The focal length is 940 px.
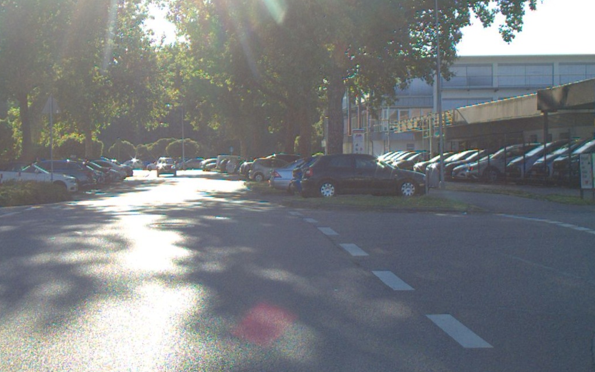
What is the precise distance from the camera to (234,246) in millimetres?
14611

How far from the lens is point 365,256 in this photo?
13.8m

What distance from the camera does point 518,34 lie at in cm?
3907

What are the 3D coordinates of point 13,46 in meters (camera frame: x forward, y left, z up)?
(43.65, 13.49, 6.32)

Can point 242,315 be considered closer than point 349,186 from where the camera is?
Yes

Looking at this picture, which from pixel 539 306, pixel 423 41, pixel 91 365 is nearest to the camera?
pixel 91 365

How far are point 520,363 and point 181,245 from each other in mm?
8139

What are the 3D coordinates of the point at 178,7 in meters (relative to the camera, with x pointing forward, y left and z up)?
(49.88, 6.38, 9.13)

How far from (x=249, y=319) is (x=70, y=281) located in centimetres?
306

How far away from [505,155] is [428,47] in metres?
6.46

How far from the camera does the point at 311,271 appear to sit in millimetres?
12241

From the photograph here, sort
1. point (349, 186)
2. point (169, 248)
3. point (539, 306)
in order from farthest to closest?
point (349, 186) → point (169, 248) → point (539, 306)

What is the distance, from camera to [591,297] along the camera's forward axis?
10347 millimetres

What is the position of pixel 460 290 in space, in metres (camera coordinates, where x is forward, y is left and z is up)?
(10.87, -1.86, -1.13)

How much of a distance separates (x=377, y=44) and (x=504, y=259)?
106 feet

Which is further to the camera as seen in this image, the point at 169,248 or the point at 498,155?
the point at 498,155

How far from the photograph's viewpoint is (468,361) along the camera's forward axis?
740cm

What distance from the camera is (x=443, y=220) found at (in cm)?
2058

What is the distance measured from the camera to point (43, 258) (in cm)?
1316

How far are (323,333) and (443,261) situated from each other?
16.9 ft

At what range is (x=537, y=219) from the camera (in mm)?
20530

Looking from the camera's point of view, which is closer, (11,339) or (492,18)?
(11,339)

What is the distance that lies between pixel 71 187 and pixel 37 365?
115 ft
